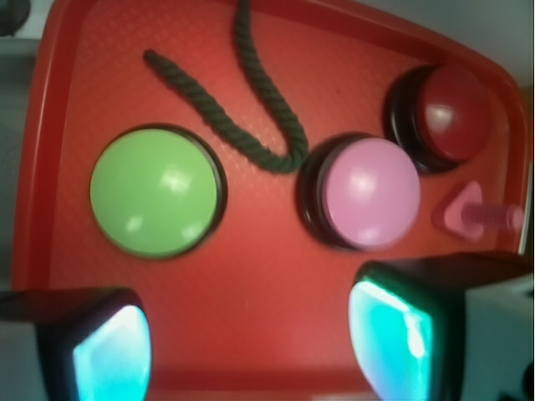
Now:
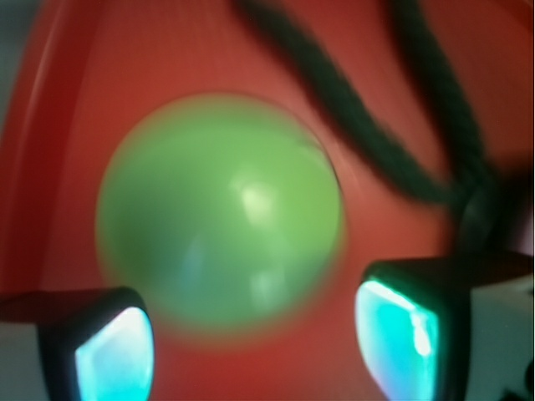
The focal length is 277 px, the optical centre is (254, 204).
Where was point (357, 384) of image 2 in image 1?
[230, 253]
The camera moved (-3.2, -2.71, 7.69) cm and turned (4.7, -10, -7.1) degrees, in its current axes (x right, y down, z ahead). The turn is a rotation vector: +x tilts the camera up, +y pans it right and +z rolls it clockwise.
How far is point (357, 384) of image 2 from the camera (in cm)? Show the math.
Same point in image 1: (230, 253)
Lens distortion: too large to triangulate
Estimated depth ≈ 11.2 cm
